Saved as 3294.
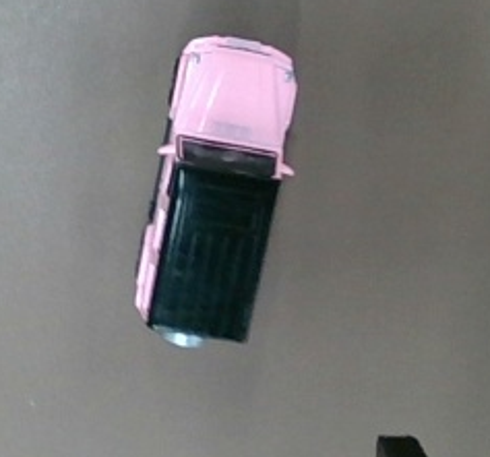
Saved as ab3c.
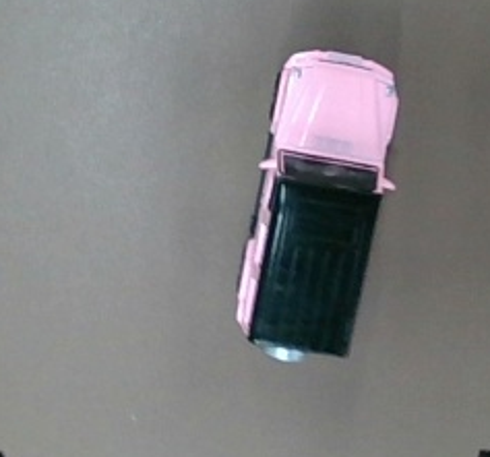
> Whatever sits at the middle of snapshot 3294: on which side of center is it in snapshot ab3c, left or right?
Right
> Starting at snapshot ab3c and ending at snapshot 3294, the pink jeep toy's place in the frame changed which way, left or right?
Left
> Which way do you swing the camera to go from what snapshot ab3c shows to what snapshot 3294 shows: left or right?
Right
